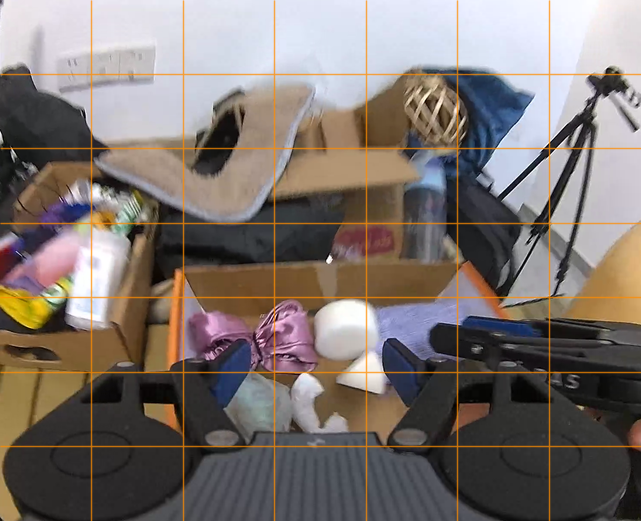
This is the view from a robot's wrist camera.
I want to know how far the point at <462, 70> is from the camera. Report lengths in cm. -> roughly 63.0 centimeters
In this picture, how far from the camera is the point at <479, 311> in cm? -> roughly 33.8 centimeters
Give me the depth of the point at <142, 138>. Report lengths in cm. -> roughly 65.6 centimeters
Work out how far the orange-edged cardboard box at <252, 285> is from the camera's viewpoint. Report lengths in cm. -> roughly 30.4 centimeters
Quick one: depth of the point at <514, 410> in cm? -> roughly 6.1 centimeters
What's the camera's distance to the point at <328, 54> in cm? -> roughly 65.1 centimeters
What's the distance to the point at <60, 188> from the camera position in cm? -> roughly 37.2 centimeters
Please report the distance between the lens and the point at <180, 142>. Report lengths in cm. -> roughly 64.4 centimeters
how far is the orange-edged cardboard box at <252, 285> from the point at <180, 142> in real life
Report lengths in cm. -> roughly 51.4 centimeters
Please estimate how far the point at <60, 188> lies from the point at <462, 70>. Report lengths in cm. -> roughly 87.3 centimeters
